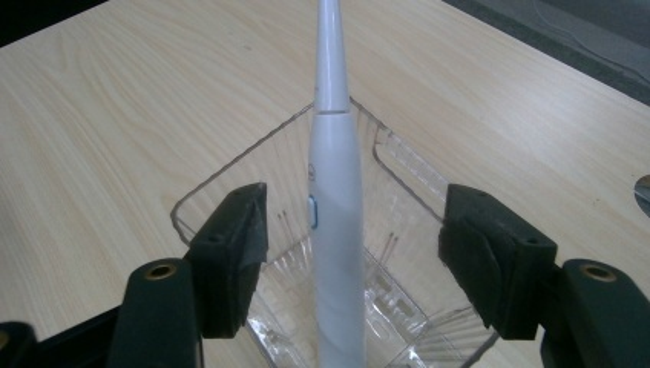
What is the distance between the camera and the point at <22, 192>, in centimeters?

25.8 centimetres

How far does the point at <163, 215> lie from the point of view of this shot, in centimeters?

24.5 centimetres

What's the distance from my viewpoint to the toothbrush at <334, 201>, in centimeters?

13.9 centimetres

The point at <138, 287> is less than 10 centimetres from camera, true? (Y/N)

Y

